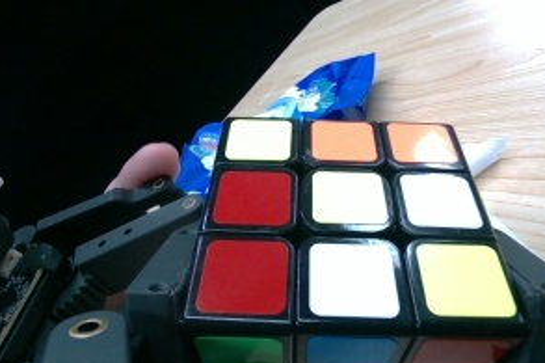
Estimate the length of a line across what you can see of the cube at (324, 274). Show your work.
Actual size ≈ 5.8 cm
Endpoints: (192, 270), (508, 280)
Size in pixels = √((508 - 192)² + (280 - 270)²) = 316 px
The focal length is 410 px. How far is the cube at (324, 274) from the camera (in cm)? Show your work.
Distance = focal length · actual size / size in pixels = 410 · 5.8 / 316 = 7.5 cm
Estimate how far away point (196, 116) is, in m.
1.189
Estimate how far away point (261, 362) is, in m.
0.073
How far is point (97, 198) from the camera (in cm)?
14.8
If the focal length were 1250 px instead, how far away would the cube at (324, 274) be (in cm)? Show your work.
Distance = focal length · actual size / size in pixels = 1250 · 5.8 / 316 = 22.9 cm
